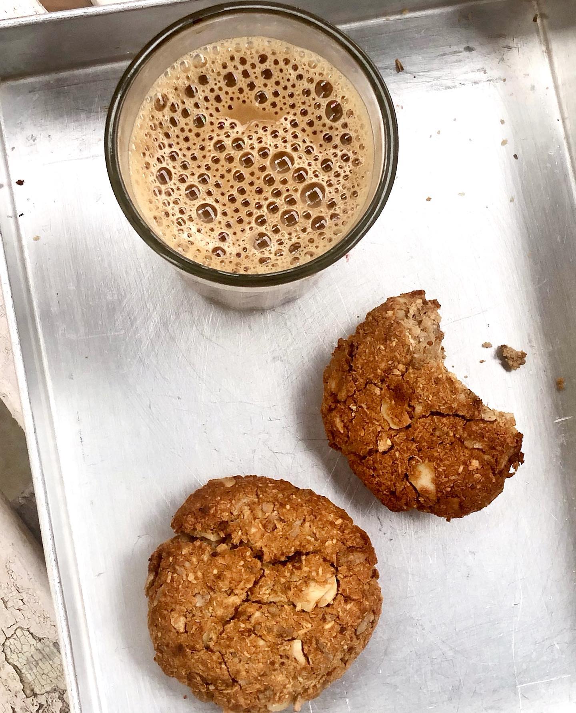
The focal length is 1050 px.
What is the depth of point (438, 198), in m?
0.310
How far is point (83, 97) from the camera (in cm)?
30.9
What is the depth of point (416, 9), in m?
0.314
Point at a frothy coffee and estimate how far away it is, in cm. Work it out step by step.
Location: (252, 155)
Edge pixels: (130, 170), (371, 140)
Apparent size = sqrt((371 - 130)**2 + (170 - 140)**2) = 243 px
True size ~ 6.2 cm
Distance = focal length * true size / apparent size = 1050 * 6.2 / 243 = 26.8 cm
